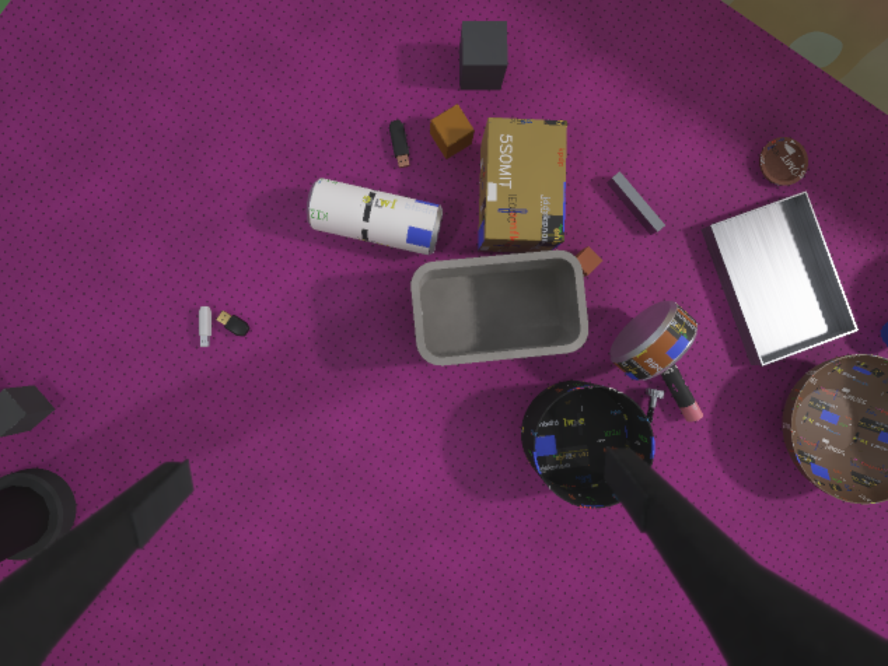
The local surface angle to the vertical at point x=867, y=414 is 63 degrees.
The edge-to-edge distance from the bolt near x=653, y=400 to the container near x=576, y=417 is 1.8 cm.
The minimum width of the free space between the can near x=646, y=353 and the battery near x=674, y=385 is 2.4 cm.
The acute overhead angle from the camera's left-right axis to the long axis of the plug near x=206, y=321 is 89 degrees.
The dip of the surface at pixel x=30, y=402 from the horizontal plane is 90 degrees.
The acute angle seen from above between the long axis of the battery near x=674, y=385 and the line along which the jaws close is 63 degrees.
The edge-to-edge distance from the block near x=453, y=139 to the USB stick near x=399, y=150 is 2.7 cm.
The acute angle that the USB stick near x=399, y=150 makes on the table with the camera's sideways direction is 79 degrees.
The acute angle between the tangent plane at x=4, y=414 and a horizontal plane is 0 degrees.
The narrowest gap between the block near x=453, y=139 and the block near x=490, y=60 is 3.3 cm.
